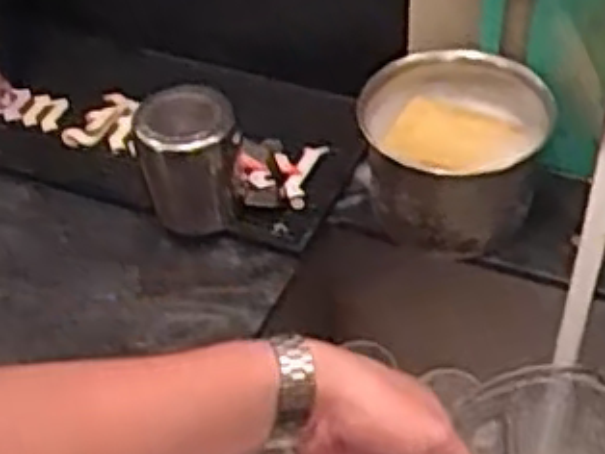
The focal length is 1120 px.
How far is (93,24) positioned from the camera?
38.40 inches

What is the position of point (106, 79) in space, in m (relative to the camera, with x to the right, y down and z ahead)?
(-0.176, -0.132, 1.008)

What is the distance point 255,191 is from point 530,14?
0.246 meters

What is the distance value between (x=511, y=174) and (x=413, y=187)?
0.226 ft

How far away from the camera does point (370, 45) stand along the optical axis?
2.978 feet

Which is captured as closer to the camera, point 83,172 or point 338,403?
point 338,403

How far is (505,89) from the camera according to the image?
841mm

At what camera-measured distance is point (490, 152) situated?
79.2 centimetres

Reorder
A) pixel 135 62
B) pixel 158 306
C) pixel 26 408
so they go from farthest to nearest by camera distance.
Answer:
pixel 135 62 > pixel 158 306 > pixel 26 408

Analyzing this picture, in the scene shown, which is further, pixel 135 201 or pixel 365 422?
pixel 135 201

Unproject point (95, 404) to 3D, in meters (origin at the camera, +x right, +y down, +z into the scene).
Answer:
(-0.098, 0.084, 0.524)

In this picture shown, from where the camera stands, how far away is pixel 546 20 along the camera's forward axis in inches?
32.25

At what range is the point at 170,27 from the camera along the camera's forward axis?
3.186ft

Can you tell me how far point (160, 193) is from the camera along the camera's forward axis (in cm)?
85.1

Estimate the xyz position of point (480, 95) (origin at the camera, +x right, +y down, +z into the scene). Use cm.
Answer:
(13.5, -10.0, 85.1)

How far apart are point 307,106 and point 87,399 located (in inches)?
19.45

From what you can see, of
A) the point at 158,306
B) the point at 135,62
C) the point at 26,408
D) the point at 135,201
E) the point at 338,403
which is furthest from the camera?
the point at 135,62

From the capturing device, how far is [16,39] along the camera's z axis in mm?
975

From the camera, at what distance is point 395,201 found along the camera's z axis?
0.799 m

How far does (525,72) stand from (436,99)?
73mm

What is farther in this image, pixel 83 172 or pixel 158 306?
pixel 83 172

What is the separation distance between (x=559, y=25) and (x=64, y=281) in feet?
1.329

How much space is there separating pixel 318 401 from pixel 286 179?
1.069 ft
